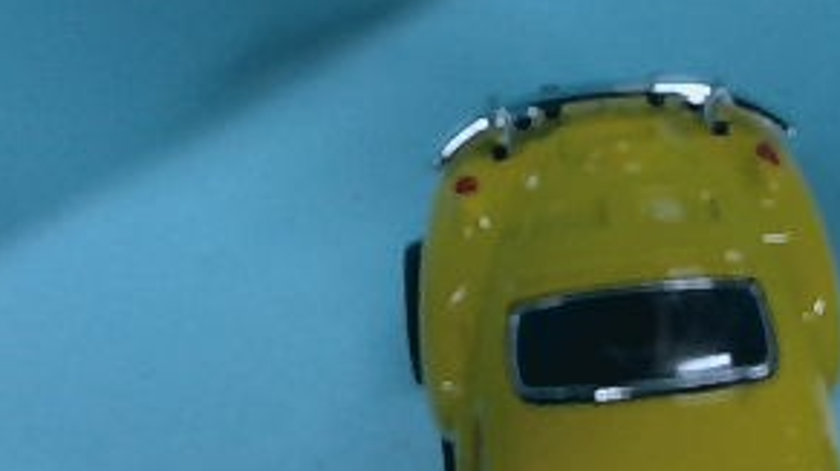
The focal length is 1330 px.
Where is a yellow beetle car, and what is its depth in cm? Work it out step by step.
Position in the image: (622, 278)
Edge pixels: (449, 458), (832, 434)
Size in pixels = √((832 − 449)² + (458 − 434)²) = 384 px
Real size ≈ 4.1 cm
Distance = focal length × real size ÷ size in pixels = 1330 × 4.1 ÷ 384 = 14.2 cm
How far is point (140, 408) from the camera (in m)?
0.184
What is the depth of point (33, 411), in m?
0.185
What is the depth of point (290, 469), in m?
0.184
